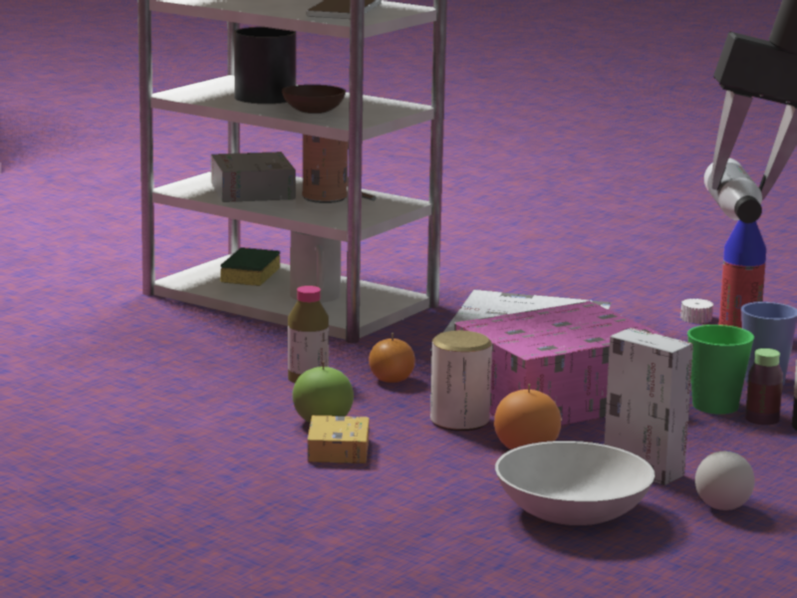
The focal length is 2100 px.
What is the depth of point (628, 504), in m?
2.309
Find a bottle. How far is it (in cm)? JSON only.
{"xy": [742, 272], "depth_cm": 294.7}
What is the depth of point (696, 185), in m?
3.843
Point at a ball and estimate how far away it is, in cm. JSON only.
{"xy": [724, 480], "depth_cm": 235.6}
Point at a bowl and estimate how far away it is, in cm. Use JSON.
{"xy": [314, 98], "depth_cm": 293.0}
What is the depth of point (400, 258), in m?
3.348
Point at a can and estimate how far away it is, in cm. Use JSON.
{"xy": [460, 380], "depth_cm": 259.3}
